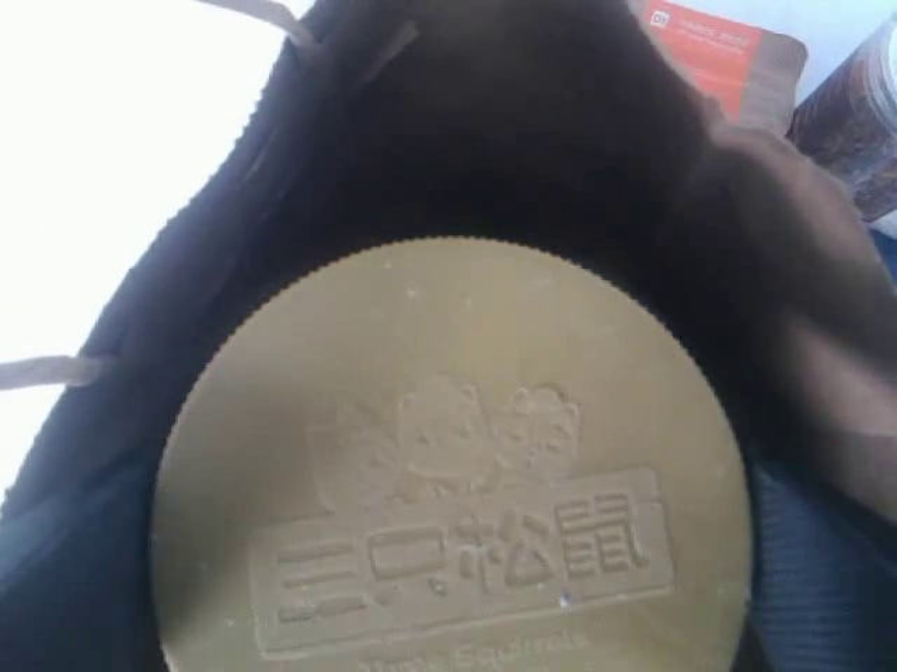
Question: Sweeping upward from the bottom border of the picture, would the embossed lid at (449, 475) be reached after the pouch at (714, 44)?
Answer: No

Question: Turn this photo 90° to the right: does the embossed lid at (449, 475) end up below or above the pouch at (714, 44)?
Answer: Above

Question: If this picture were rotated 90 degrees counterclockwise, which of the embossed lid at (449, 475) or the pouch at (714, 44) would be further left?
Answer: The pouch

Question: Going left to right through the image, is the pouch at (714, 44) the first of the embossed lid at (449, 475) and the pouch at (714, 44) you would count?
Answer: No

